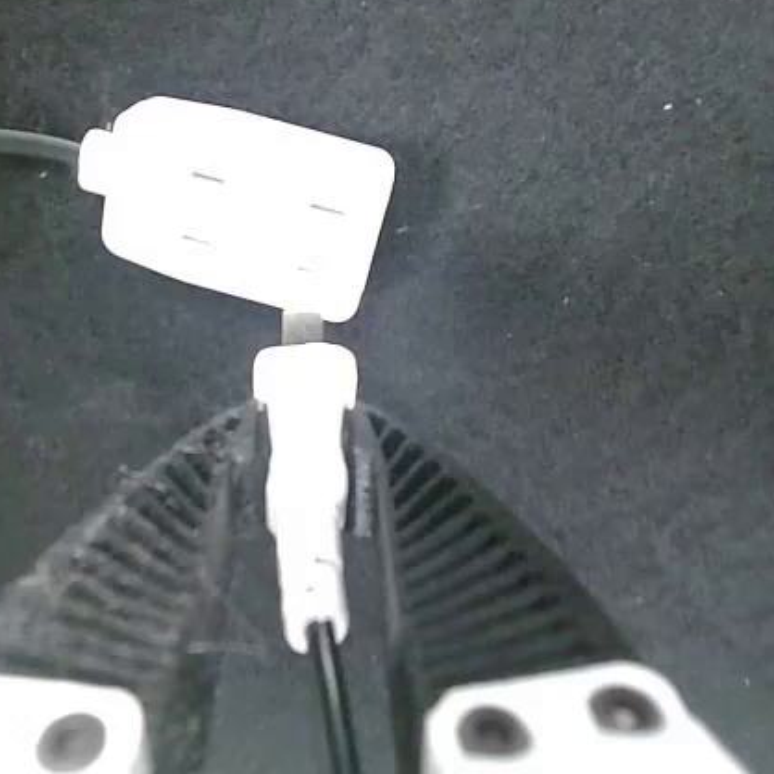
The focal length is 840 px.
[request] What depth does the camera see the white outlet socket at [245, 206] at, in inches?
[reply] 5.9 inches.
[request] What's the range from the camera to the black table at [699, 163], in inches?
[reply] Roughly 6.2 inches from the viewpoint.
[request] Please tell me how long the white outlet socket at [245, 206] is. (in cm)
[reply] Estimated 5.5 centimeters.
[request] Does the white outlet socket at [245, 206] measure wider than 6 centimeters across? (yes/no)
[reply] no
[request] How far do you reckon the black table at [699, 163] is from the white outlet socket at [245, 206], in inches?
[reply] Estimated: 3.3 inches.
